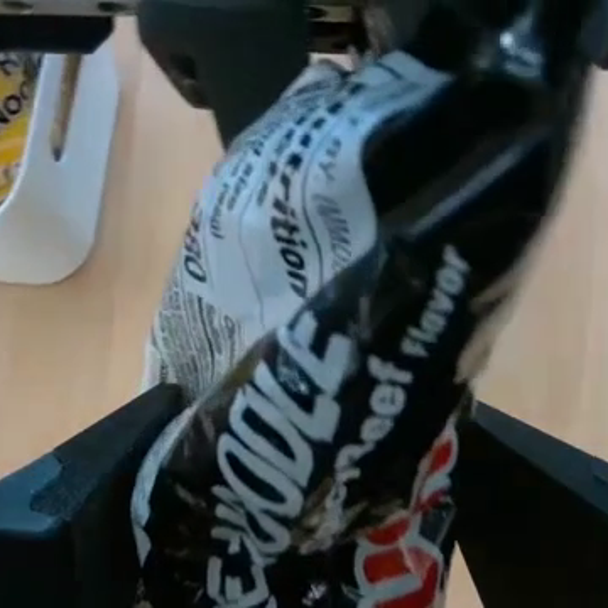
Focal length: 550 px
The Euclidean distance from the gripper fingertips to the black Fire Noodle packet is 1.7 inches.
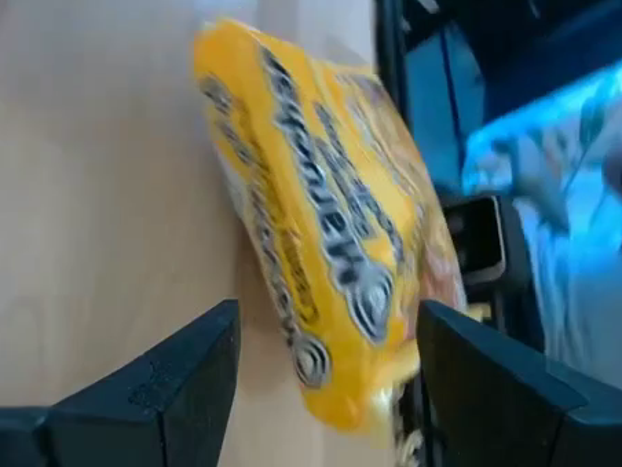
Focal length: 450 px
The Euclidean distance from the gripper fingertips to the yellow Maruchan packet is 1.7 inches.
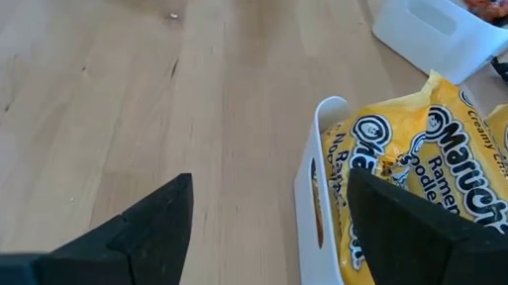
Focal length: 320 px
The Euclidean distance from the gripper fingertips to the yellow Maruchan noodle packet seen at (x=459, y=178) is 5.2 inches.
